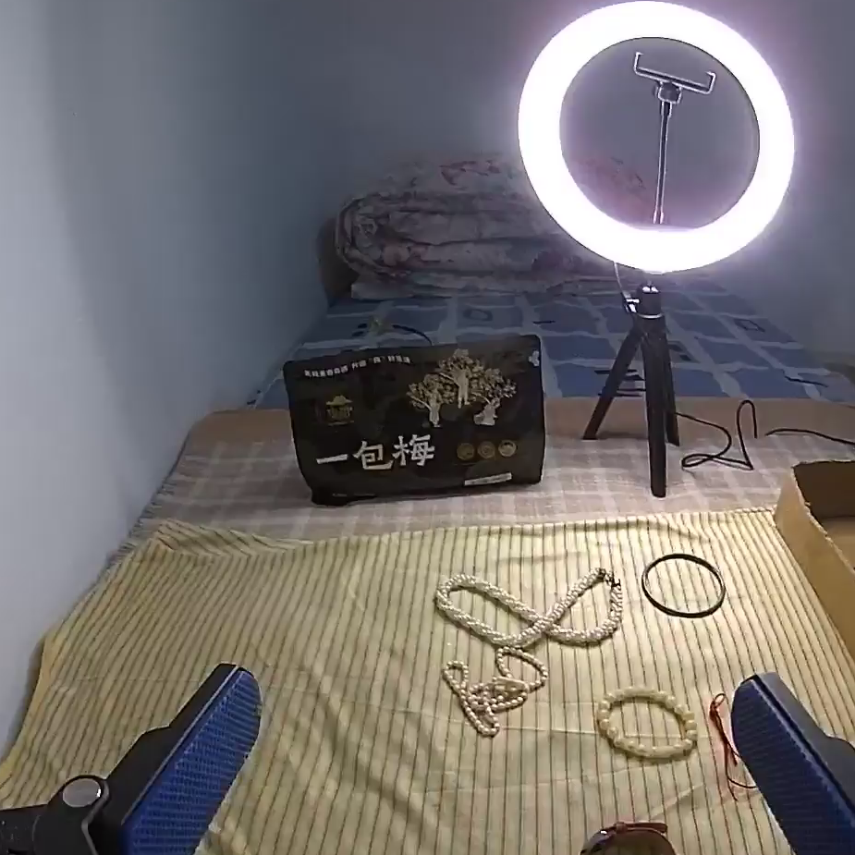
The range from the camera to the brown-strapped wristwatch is 26.8cm.
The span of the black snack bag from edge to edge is 14.2cm.
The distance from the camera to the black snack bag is 51.9cm.
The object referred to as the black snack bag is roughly 23.6cm long.
